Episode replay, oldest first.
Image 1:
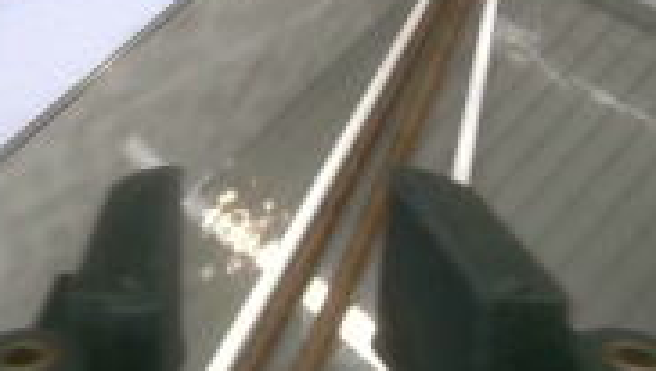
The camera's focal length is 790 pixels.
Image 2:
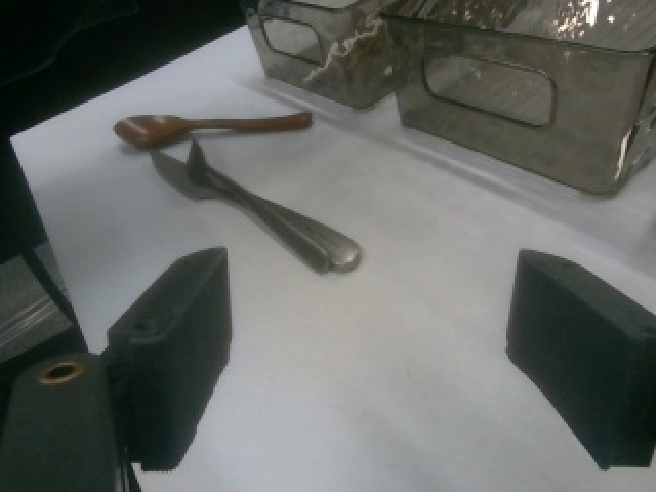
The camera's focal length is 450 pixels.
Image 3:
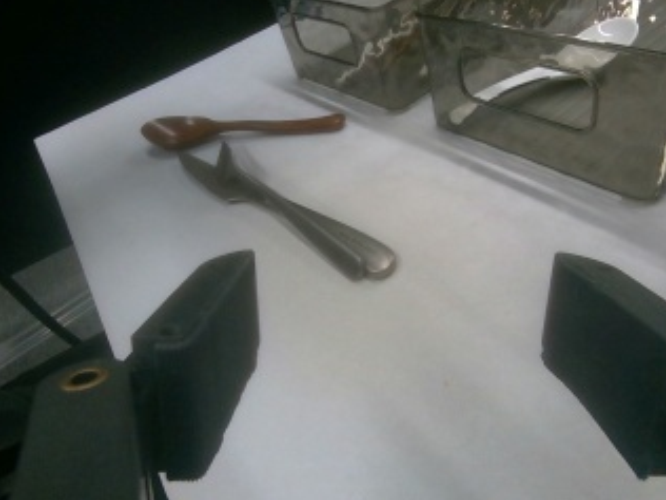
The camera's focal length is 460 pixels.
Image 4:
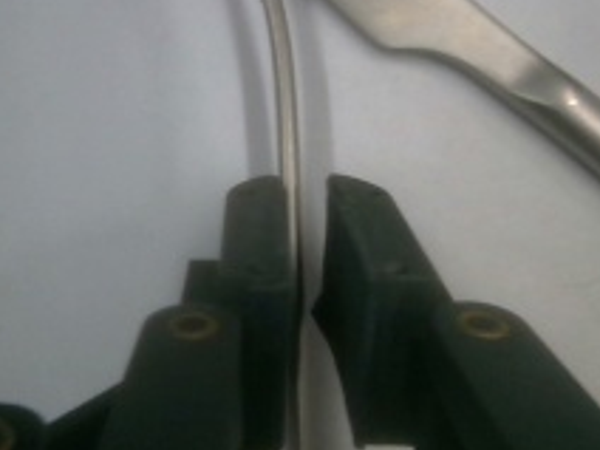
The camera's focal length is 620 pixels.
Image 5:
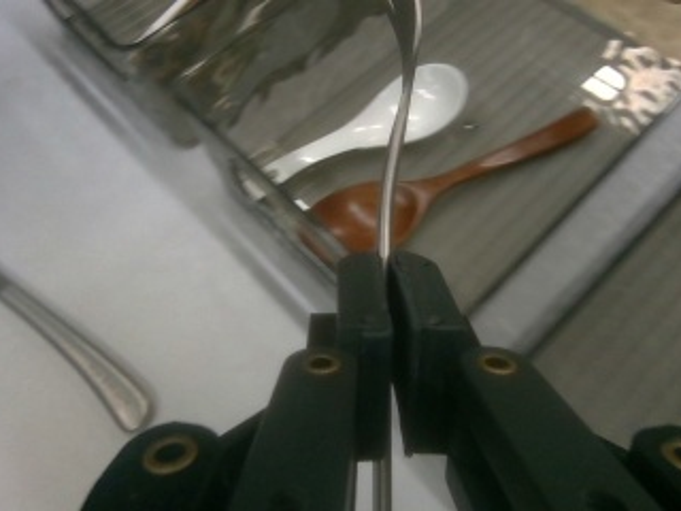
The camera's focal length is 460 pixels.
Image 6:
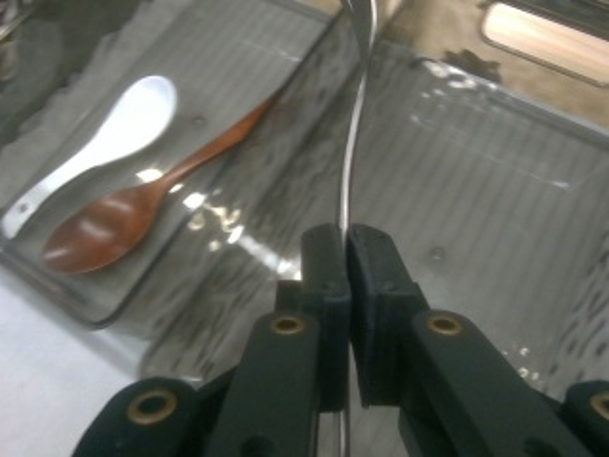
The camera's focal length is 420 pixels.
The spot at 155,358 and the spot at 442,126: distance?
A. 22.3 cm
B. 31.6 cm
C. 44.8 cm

A

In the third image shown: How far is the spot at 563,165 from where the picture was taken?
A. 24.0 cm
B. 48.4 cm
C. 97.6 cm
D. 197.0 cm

A

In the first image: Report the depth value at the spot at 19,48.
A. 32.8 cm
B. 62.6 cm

A

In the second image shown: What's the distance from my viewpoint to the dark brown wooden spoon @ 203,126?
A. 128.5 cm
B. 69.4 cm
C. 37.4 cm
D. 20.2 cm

C

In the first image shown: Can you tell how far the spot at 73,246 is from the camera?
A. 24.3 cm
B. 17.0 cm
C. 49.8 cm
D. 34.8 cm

A

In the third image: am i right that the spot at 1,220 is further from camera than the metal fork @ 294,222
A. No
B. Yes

B

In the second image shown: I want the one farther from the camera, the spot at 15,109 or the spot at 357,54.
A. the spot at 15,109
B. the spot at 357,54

A

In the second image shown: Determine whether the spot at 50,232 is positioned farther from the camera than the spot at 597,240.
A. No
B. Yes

B

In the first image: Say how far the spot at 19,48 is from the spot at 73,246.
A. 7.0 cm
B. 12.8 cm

B

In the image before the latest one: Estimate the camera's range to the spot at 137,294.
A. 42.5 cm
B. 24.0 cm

B

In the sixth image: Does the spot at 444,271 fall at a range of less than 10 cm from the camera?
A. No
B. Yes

A

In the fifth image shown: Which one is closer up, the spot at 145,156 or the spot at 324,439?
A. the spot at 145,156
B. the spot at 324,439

B

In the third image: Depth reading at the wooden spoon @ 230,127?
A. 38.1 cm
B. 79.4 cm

A

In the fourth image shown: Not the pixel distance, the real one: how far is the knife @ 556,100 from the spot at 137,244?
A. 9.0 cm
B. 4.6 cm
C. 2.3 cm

A

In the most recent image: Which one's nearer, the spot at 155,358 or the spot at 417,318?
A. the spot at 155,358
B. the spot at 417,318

B

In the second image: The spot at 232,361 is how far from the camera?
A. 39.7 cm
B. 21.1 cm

B

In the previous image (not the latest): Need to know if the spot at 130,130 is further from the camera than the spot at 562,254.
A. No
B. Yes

B

